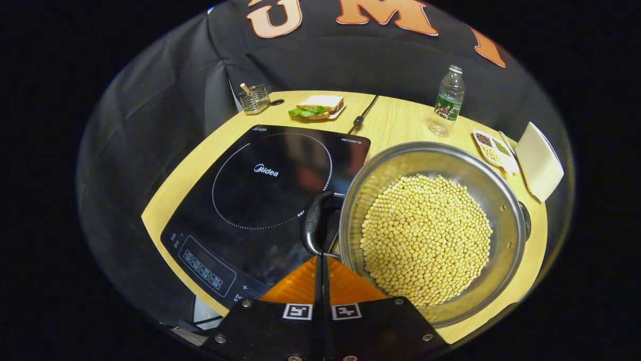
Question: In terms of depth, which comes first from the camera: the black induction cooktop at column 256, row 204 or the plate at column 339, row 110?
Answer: black induction cooktop

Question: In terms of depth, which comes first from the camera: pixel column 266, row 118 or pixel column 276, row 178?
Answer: pixel column 276, row 178

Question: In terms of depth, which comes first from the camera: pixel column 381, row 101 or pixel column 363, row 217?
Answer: pixel column 363, row 217

